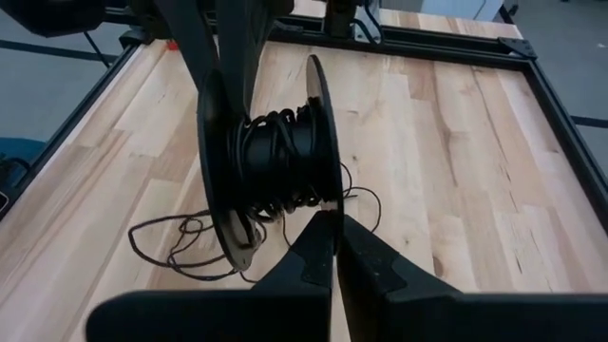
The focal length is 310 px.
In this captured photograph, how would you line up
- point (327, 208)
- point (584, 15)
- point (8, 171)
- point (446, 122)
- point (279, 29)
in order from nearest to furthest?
point (327, 208) < point (8, 171) < point (446, 122) < point (279, 29) < point (584, 15)

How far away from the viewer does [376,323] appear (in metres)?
0.063

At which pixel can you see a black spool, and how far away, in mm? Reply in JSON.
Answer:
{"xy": [266, 151], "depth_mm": 110}

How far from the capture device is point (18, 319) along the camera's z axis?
0.943ft

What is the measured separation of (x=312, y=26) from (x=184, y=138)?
1.140 ft

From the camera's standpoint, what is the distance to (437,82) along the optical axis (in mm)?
545

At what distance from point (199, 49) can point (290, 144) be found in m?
0.046

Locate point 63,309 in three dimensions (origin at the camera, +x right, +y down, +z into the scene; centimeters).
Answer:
(-23.4, 13.2, 29.4)

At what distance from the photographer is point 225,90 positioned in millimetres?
109

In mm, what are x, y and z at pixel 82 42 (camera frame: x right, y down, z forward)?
(-1293, -755, 1762)

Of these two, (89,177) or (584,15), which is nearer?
(89,177)

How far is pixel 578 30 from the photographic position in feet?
7.316

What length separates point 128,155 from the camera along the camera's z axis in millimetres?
409

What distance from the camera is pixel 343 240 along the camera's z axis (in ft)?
0.281

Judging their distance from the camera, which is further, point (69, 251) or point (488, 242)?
point (488, 242)

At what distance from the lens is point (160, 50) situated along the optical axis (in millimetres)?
551

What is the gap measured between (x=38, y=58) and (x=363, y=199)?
2.088 meters

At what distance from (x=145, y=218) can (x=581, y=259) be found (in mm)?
514
